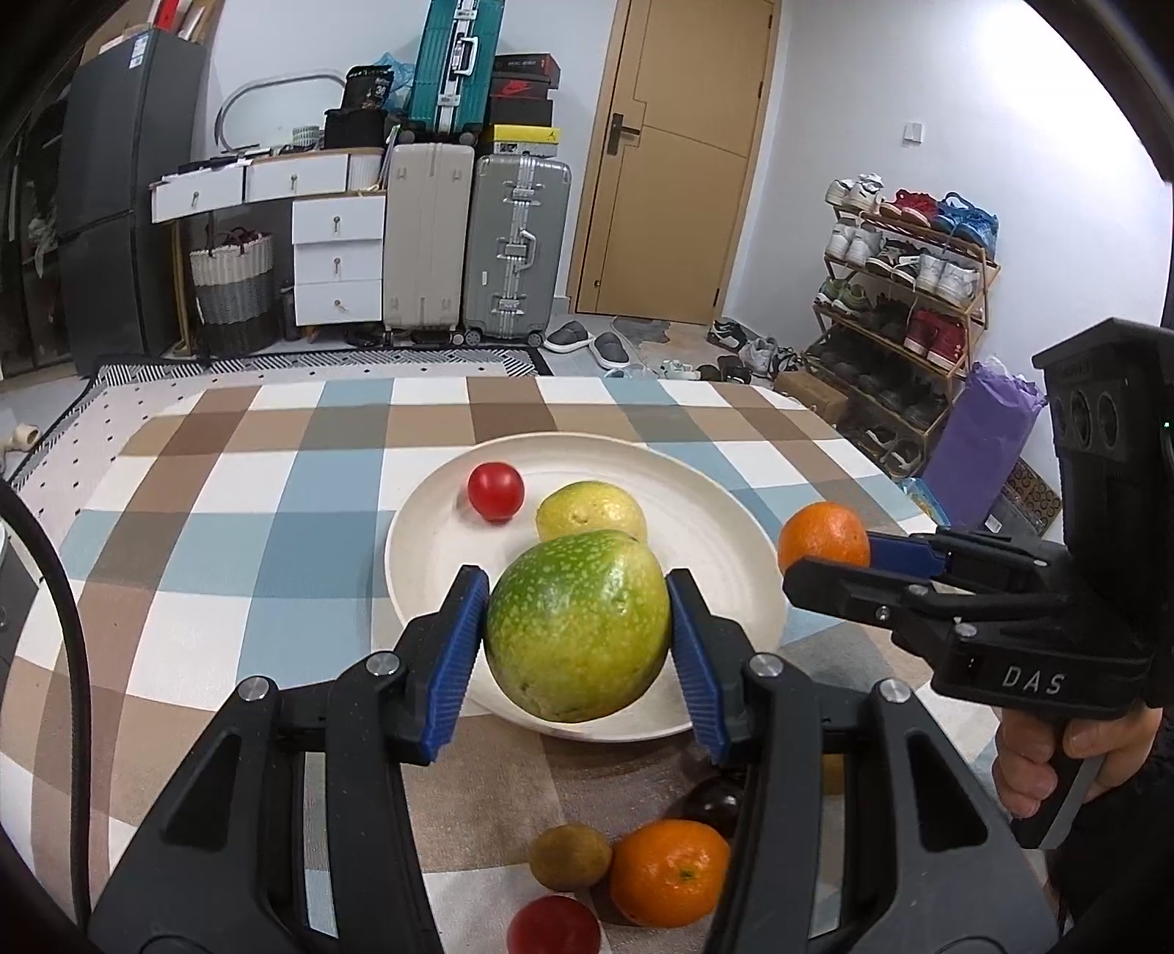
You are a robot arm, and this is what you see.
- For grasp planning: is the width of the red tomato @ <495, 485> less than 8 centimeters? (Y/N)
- Y
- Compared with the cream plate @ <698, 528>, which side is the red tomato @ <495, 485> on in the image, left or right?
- Left
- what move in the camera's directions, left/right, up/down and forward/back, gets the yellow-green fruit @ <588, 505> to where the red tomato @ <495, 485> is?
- Left by 5.6 centimeters, up by 0.8 centimeters, forward by 3.8 centimeters
